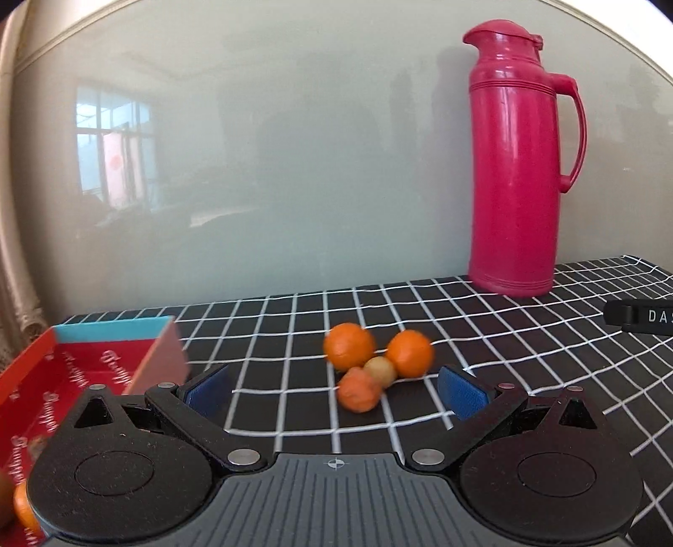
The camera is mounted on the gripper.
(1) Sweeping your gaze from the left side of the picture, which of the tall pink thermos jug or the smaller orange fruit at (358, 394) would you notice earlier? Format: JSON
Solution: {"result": "the smaller orange fruit"}
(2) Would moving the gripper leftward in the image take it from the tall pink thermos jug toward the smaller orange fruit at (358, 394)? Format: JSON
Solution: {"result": "yes"}
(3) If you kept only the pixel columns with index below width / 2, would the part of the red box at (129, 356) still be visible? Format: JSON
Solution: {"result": "yes"}
